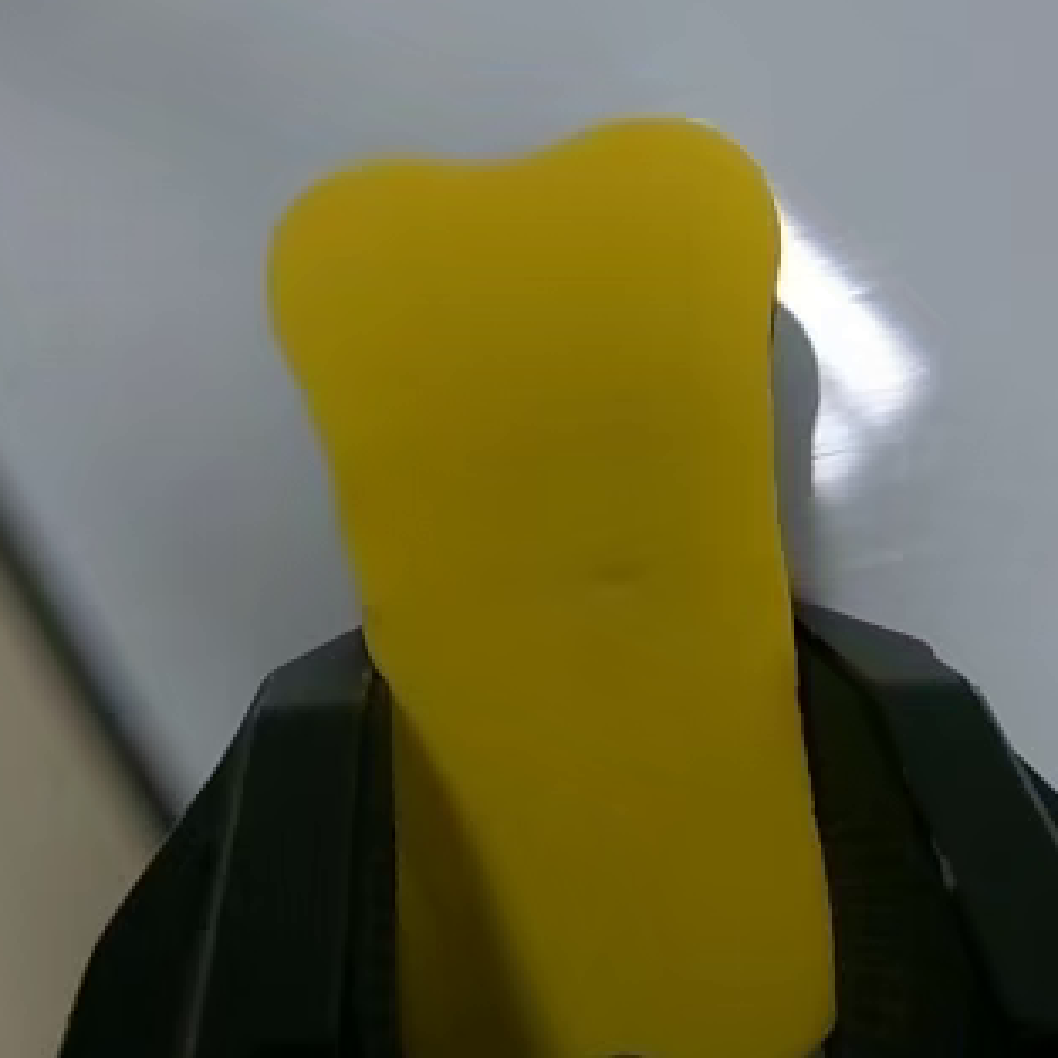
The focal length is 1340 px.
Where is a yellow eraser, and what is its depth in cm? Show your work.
Pixel: (525, 346)
Edge pixels: (514, 160), (604, 1055)
Size in pixels = sqrt((604 - 514)^2 + (1055 - 160)^2) = 900 px
Real size ≈ 6.0 cm
Distance from the camera = focal length * real size / size in pixels = 1340 * 6.0 / 900 = 8.9 cm
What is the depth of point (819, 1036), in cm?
8.4
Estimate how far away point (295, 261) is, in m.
0.094
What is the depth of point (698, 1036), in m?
0.084
